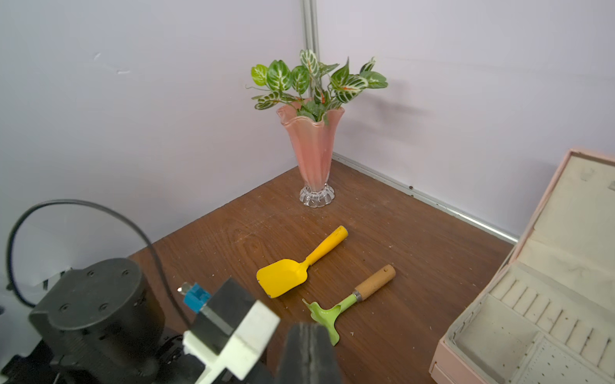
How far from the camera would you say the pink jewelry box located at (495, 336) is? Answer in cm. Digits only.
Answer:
35.7
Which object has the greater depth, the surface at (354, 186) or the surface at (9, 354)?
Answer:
surface at (354, 186)
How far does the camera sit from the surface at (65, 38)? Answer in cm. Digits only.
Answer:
41.6
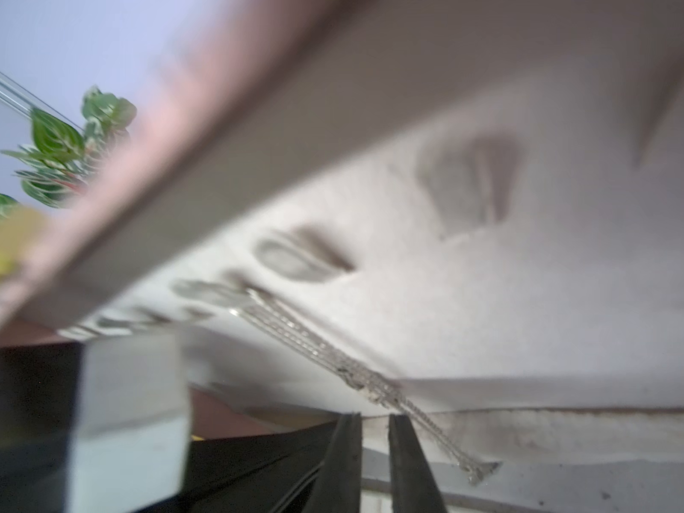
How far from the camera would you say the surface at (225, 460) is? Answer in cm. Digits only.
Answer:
13.8
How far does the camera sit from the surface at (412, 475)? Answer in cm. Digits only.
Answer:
6.6
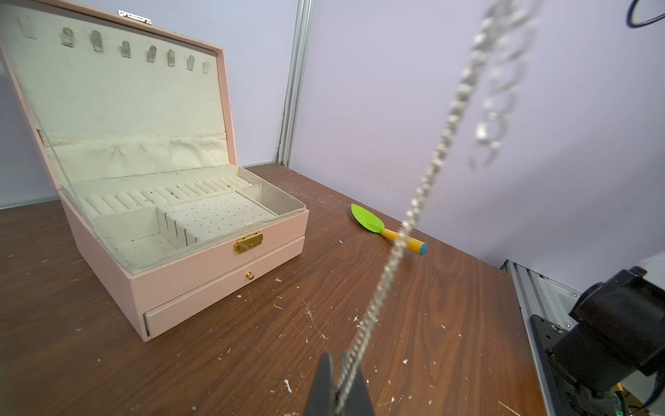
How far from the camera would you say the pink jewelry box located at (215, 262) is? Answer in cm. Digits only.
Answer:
26.6
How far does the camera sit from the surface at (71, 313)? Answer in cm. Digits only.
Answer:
22.6
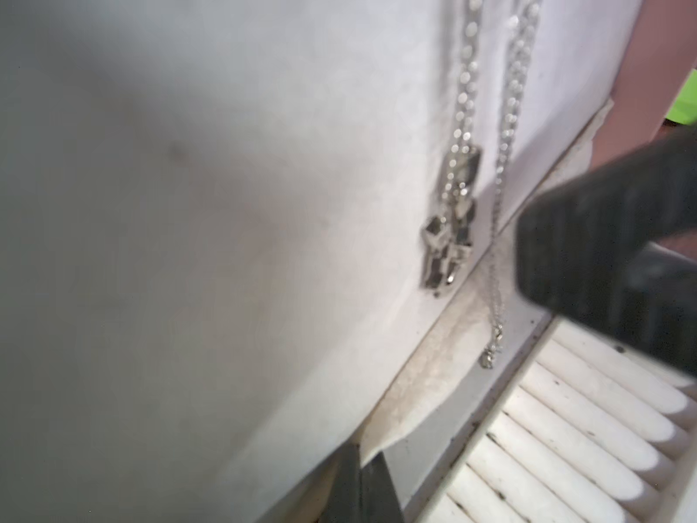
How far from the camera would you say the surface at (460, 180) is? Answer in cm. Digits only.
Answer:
7.0
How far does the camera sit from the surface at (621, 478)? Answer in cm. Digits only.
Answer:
14.8
